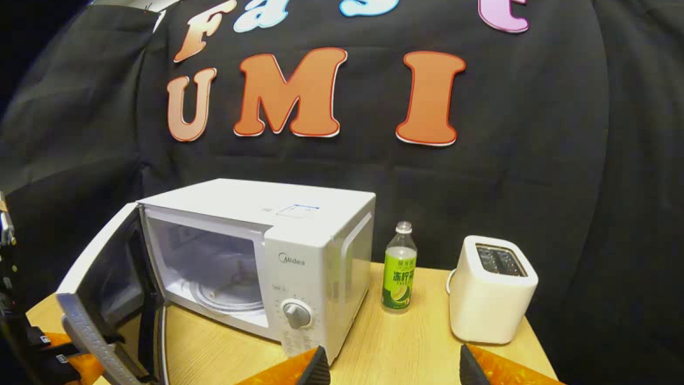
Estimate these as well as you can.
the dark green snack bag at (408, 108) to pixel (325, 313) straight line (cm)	not visible
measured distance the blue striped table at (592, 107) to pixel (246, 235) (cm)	not in frame
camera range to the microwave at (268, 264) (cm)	33.1
